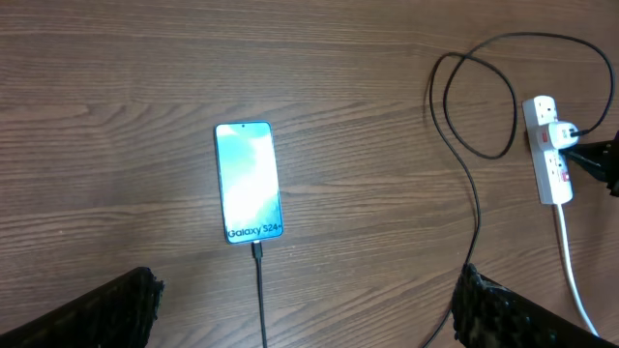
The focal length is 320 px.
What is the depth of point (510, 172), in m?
0.582
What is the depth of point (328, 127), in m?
0.469
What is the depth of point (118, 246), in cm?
36.6
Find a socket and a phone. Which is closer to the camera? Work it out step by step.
Socket: at (553, 182), depth ~ 58.1 cm
Phone: at (244, 139), depth ~ 41.5 cm
Comparison: 41.5 < 58.1
Closer: phone
